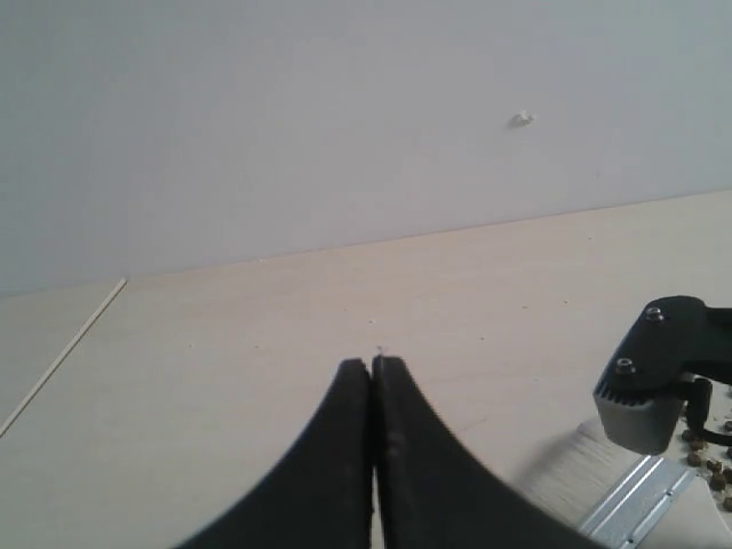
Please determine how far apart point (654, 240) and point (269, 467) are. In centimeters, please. roughly 44.7cm
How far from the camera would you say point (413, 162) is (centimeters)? I'd say 65.7cm.
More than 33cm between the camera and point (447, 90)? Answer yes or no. Yes.
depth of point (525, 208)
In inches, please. It's roughly 27.0in from the lens.
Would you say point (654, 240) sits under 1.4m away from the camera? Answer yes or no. Yes.
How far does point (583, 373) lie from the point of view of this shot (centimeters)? Roughly 42.5cm.
